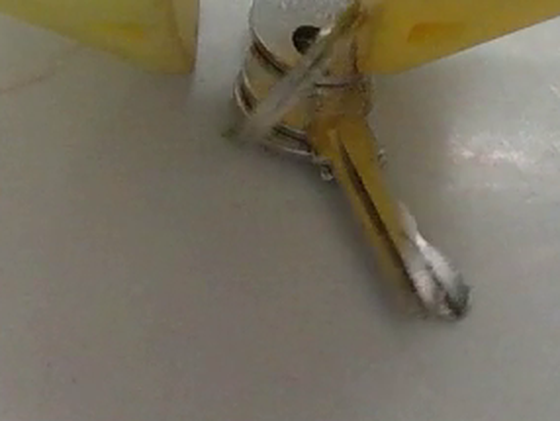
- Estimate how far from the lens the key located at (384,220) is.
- Approx. 8.6 cm
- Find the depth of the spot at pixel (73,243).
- Approx. 8.4 cm
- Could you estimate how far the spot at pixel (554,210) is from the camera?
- Approx. 9.3 cm
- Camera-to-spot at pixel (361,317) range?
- Approx. 8.4 cm
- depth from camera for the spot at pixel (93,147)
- Approx. 9.0 cm
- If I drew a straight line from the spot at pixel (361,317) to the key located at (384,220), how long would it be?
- Approx. 1.1 cm
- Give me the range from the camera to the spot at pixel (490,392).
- Approx. 8.1 cm
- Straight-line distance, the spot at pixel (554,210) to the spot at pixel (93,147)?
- Approx. 5.5 cm
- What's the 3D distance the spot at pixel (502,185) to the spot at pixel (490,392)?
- Approx. 2.6 cm
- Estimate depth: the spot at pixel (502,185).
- Approx. 9.4 cm
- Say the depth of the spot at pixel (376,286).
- Approx. 8.6 cm
